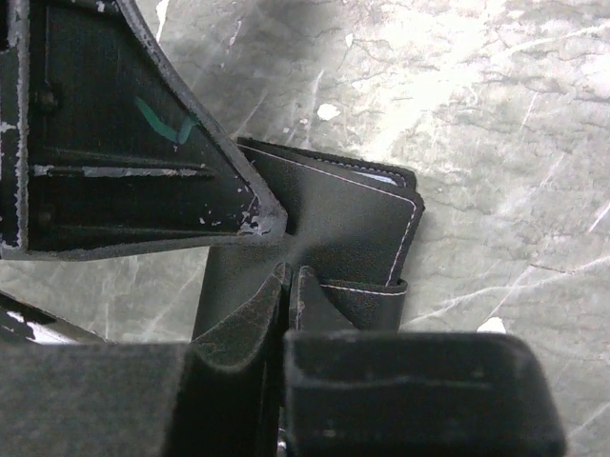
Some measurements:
The real-world distance between the point at <193, 106> and the point at <11, 221> is approximately 2.1 in.
The point at <422, 165> is farther from the camera than the point at <254, 329> by 2.8 in.
The vector from the point at <537, 140> to the point at <422, 165> has a length of 1.6 in.
Of the two, the point at <193, 106> and the point at <537, 140>, the farther is the point at <537, 140>.
The direct distance between the point at <593, 43> and the point at <254, 329> works out to 5.9 in.
Comparing the point at <381, 273> with the point at <11, 221>, the nearer to the camera is the point at <11, 221>.
Looking through the camera, the point at <593, 43> is about 5.5 in away.
